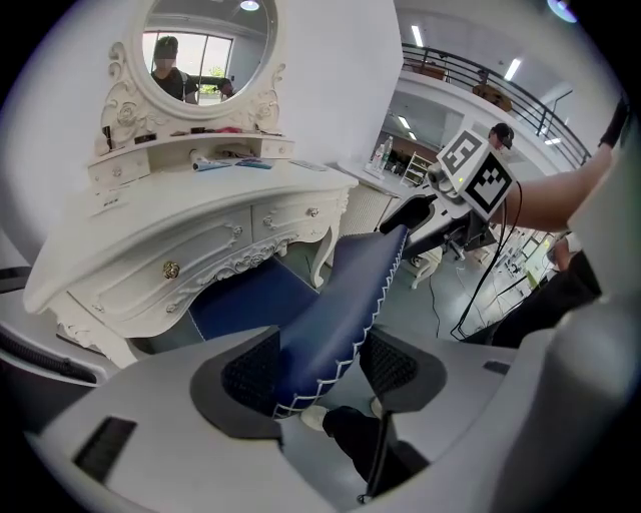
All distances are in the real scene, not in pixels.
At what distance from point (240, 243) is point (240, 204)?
107 millimetres

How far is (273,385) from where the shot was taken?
75 mm

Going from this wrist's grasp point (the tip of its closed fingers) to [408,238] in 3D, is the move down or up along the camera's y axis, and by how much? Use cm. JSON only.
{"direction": "up", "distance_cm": 7.5}

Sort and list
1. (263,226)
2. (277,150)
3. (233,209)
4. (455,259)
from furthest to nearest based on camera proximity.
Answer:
(455,259) → (277,150) → (263,226) → (233,209)

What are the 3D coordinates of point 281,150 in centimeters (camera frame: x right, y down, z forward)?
(-15.5, -43.2, 54.9)

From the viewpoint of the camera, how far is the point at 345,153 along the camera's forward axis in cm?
114.1

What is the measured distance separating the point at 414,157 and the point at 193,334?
7.424 meters

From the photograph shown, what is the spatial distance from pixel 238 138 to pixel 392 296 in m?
1.470

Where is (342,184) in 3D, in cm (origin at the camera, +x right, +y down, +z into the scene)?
(8.2, -25.3, 51.7)

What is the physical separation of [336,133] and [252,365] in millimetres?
1241

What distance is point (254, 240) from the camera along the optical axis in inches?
15.22

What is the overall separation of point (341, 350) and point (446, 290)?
6.942 feet

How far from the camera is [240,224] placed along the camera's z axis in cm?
32.0

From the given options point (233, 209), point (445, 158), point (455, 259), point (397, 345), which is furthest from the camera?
point (455, 259)

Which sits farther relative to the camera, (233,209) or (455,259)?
(455,259)

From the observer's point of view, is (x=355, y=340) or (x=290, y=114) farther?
(x=290, y=114)

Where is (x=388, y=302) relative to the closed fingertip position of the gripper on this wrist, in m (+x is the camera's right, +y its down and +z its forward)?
(0.564, 0.344, 1.056)

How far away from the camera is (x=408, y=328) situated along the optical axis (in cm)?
102.4

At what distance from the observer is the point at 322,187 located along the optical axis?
43.7 centimetres

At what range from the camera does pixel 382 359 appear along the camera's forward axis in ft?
0.221

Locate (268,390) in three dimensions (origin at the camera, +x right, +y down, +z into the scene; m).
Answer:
(-0.030, 0.081, 0.069)

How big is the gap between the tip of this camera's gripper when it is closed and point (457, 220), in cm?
18.2

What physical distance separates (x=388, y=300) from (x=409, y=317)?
23.3 centimetres

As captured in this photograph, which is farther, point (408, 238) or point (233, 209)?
point (233, 209)

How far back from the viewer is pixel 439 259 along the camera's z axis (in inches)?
39.65

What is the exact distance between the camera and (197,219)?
21.9 centimetres

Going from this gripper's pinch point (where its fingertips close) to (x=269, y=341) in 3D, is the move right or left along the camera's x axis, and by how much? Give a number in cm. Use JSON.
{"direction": "left", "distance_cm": 3.6}
